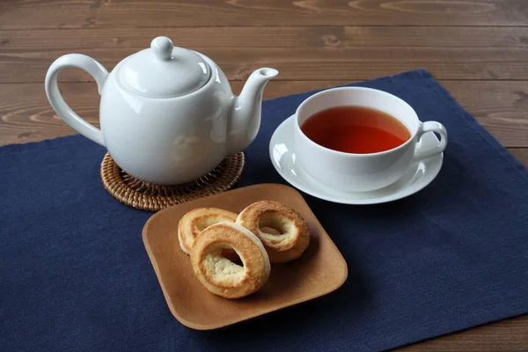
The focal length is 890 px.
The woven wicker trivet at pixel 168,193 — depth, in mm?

821 millimeters.

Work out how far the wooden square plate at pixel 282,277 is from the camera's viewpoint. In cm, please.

72.6 centimeters.

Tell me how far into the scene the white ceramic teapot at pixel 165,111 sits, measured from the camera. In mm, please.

746 millimeters.

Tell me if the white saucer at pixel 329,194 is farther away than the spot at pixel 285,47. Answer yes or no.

No.

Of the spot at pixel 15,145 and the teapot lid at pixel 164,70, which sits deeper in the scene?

The spot at pixel 15,145.

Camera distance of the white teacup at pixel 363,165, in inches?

30.1 inches.

